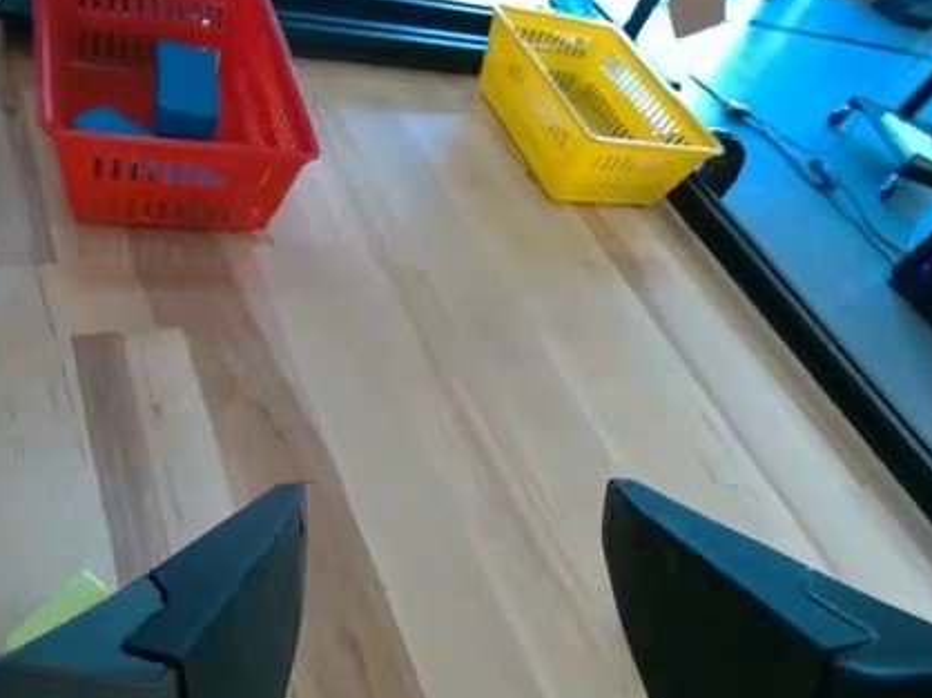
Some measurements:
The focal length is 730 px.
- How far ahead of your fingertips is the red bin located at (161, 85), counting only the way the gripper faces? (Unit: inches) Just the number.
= 11.5
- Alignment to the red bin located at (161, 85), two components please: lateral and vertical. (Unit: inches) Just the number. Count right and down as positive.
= [-5.0, -2.7]
